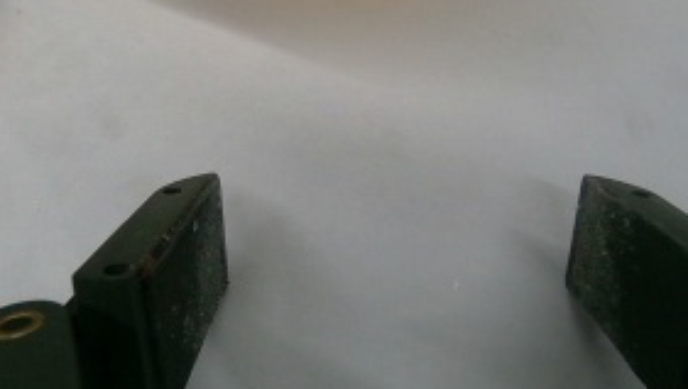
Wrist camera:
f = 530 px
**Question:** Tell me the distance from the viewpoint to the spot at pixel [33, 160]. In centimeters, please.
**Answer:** Its depth is about 11.8 cm.

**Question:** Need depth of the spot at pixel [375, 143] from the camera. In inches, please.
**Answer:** Depth: 4.7 in.

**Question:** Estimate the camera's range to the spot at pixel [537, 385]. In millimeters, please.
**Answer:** Maybe 95 mm.

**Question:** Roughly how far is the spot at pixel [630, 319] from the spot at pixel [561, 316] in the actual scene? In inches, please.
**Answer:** approx 0.9 in

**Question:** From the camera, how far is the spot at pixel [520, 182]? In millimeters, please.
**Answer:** Approximately 115 mm.

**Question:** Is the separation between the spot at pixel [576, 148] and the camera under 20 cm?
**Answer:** Yes

